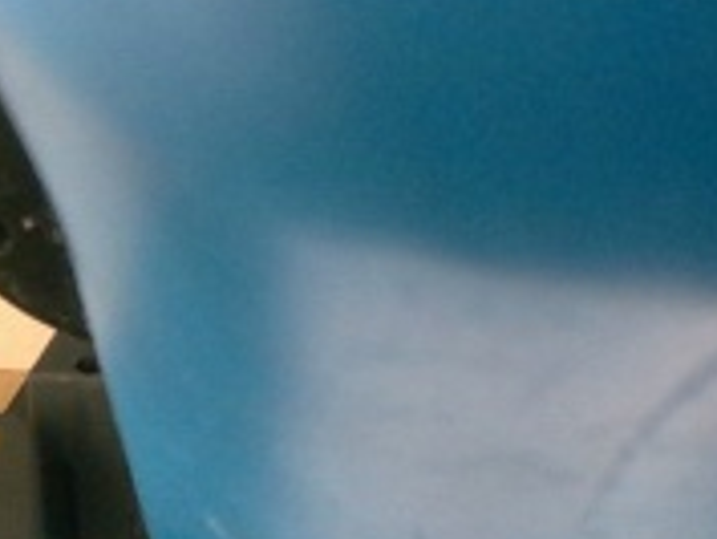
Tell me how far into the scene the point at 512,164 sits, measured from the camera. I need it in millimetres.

41

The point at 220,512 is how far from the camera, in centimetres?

6.7

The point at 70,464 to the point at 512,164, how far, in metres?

0.057

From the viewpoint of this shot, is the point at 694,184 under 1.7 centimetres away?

nope

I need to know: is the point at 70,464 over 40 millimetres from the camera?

yep

